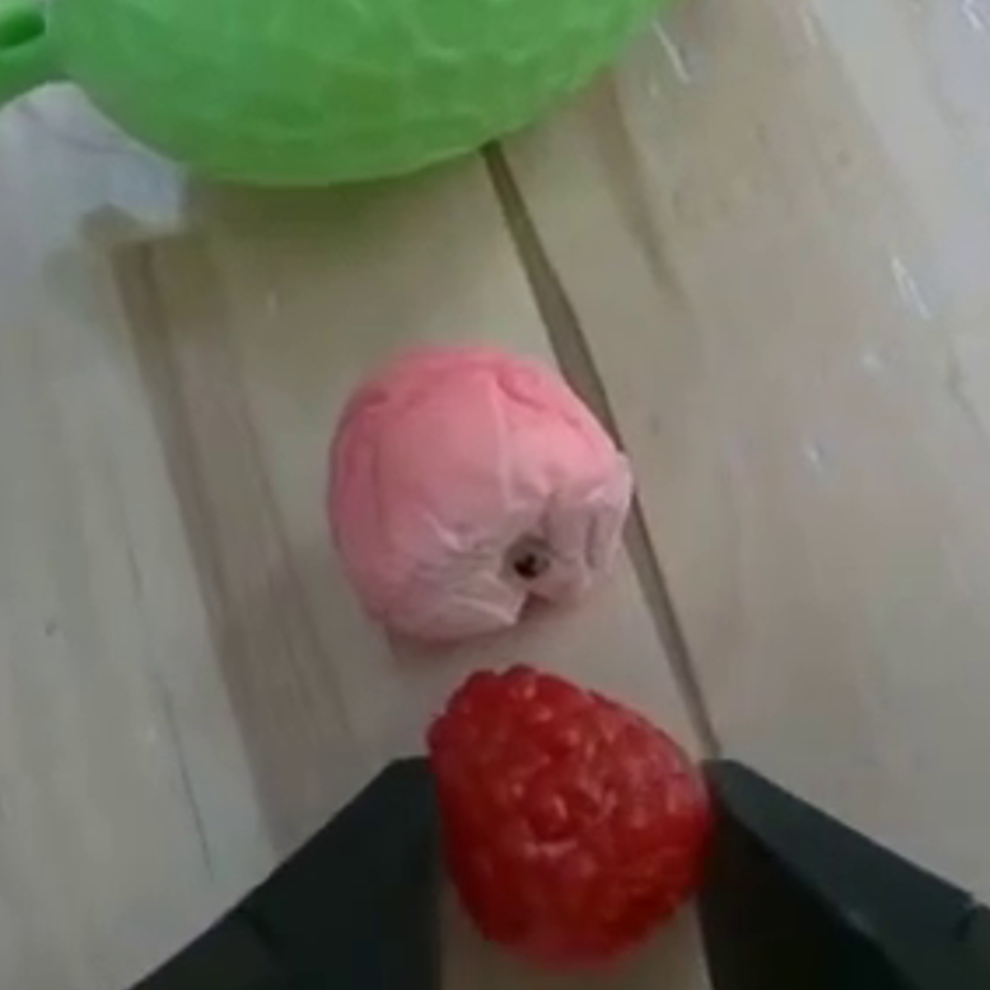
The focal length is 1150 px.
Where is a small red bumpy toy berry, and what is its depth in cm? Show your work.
Position in the image: (564, 813)
Opposite edges: (555, 677), (595, 964)
Size in pixels = sqrt((595 - 555)^2 + (964 - 677)^2) = 290 px
True size: about 2.5 cm
Distance from the camera = focal length * true size / size in pixels = 1150 * 2.5 / 290 = 9.9 cm
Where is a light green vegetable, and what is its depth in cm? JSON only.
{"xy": [337, 64], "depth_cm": 10.0}
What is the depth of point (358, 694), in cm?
11.7
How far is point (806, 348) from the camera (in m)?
0.125
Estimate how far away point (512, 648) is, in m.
0.117
